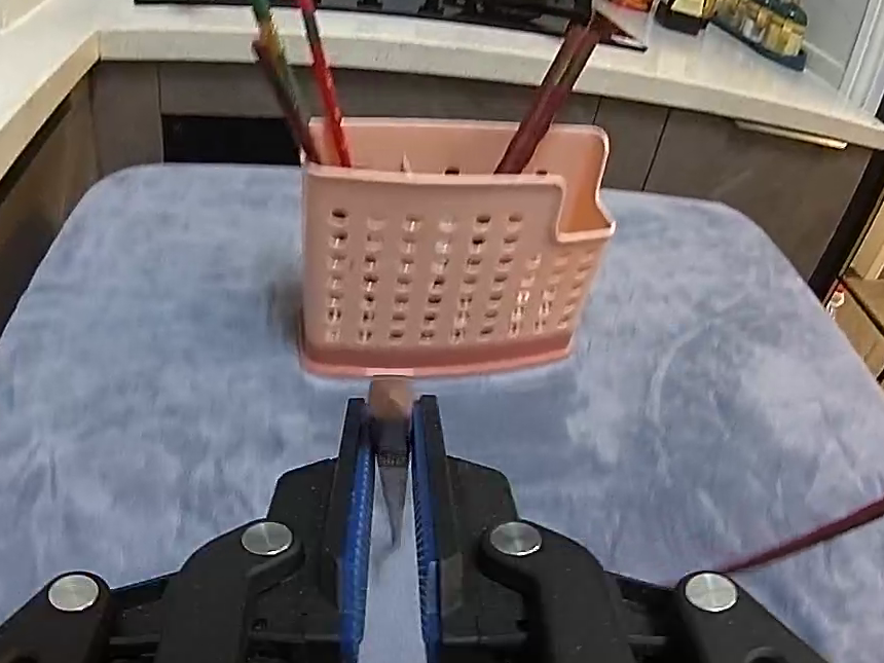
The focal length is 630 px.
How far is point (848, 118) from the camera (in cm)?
89.1
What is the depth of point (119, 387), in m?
0.361
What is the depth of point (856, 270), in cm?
205.4
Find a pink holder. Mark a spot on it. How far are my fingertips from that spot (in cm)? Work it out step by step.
Where the fingertips would meet: at (390, 416), depth ≈ 13.1 cm
Pink holder: at (438, 267), depth ≈ 35.3 cm
Forward = object depth - fingertip depth = 35.3 - 13.1 = 22.2 cm
Right of the fingertips ≈ 2.6 cm
Down from the fingertips ≈ -2.6 cm
Total distance = sqrt(forward^2 + right^2 + down^2) = sqrt(22.2^2 + 2.6^2 + (-2.6)^2) = 22.5 cm
